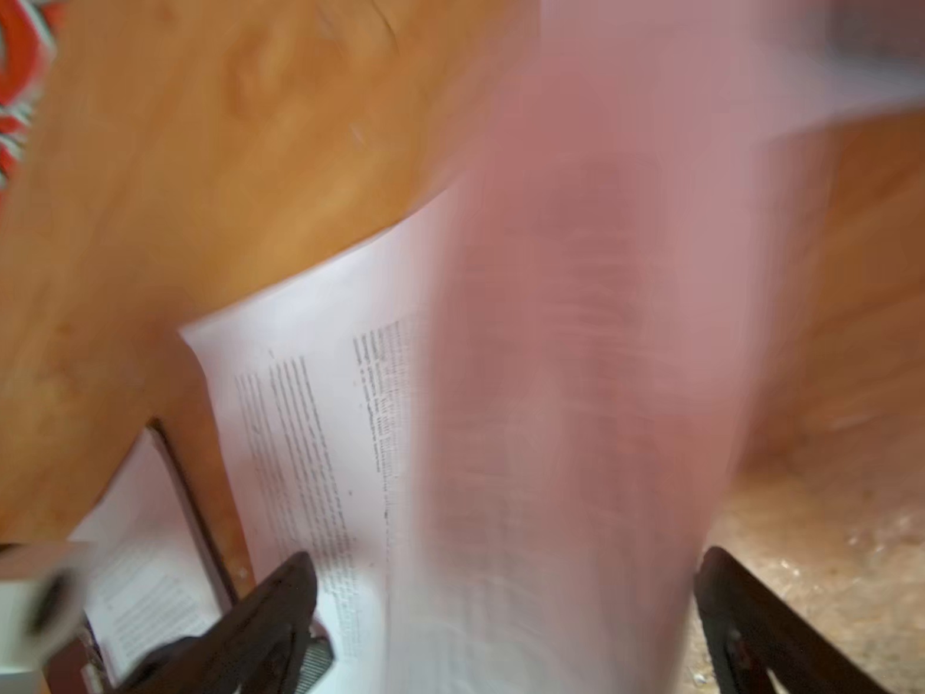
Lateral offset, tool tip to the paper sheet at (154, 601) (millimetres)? 264 mm to the left
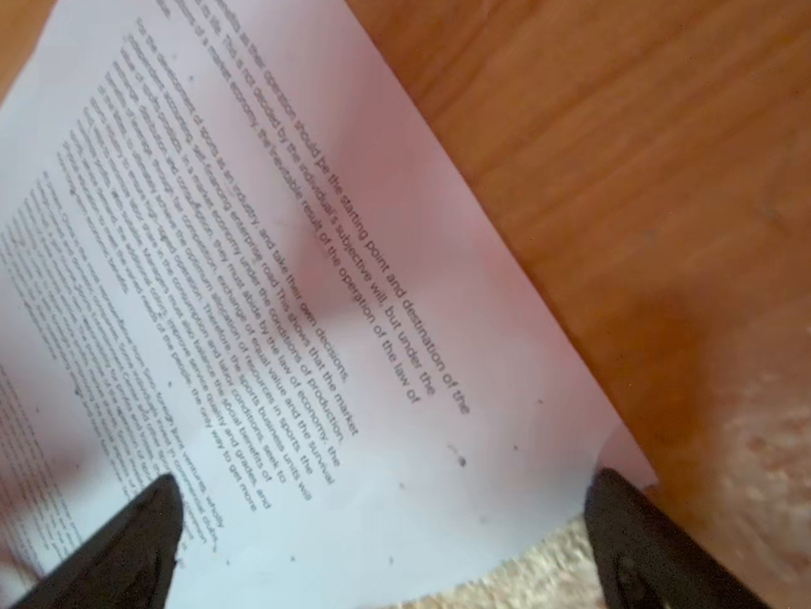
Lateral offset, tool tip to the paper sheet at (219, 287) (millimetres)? 52 mm to the left
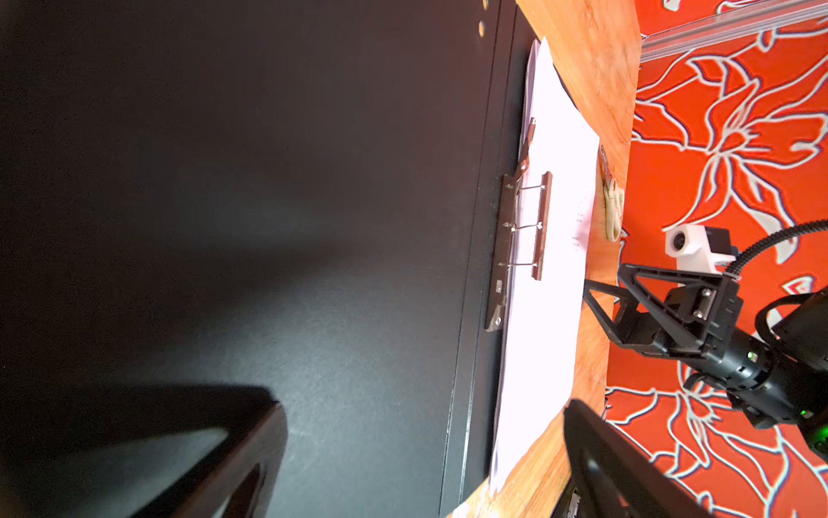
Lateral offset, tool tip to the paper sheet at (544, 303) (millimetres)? 122 mm to the right
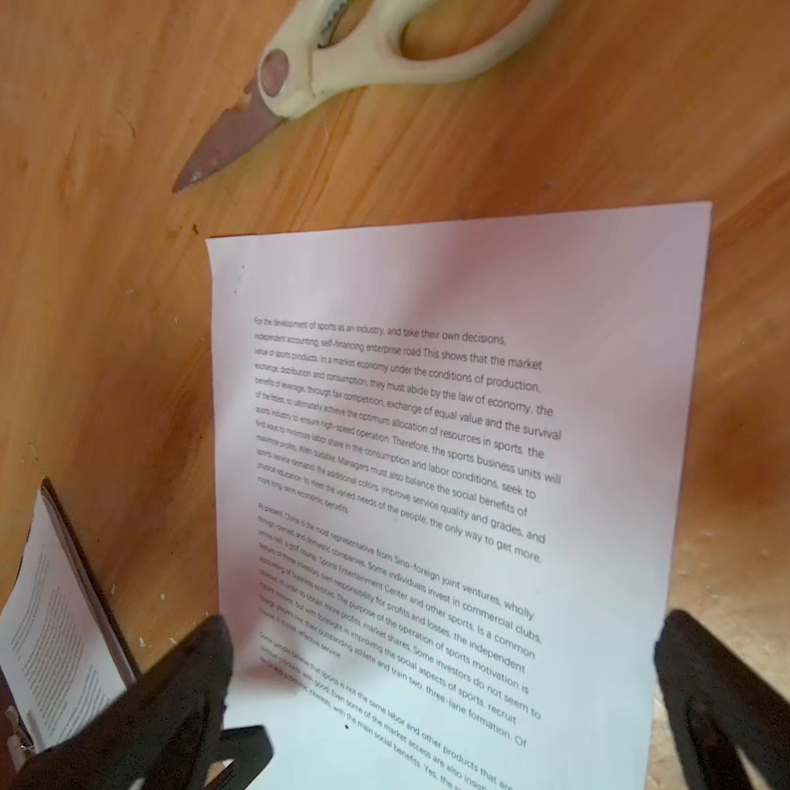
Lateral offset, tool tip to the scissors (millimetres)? 50 mm to the left
